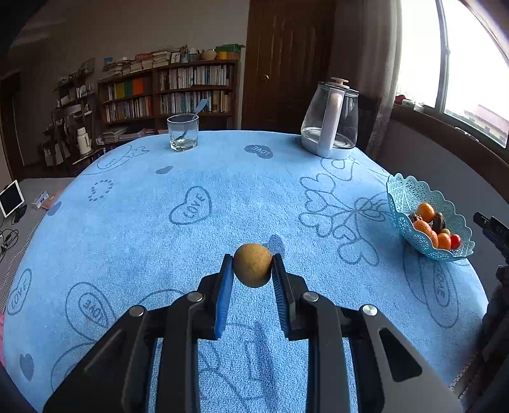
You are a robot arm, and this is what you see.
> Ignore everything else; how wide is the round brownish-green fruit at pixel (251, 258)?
0.022 metres
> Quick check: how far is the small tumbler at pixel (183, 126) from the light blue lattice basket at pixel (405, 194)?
0.501 metres
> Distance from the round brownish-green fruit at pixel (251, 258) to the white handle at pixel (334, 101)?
0.379 metres
